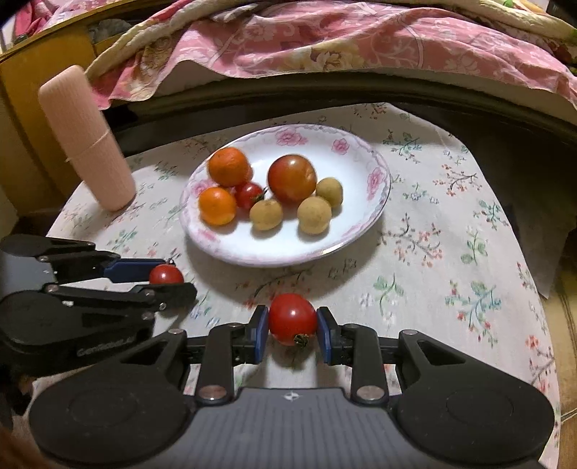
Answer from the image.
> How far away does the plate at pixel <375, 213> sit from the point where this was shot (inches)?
Around 7.2 inches.
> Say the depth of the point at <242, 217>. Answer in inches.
Around 9.4 inches.
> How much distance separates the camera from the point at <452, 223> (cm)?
Around 20.6 centimeters.
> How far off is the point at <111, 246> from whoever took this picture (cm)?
Around 25.3 centimeters.
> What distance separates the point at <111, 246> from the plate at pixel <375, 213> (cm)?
Around 27.1 centimeters.
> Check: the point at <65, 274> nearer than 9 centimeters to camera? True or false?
False.
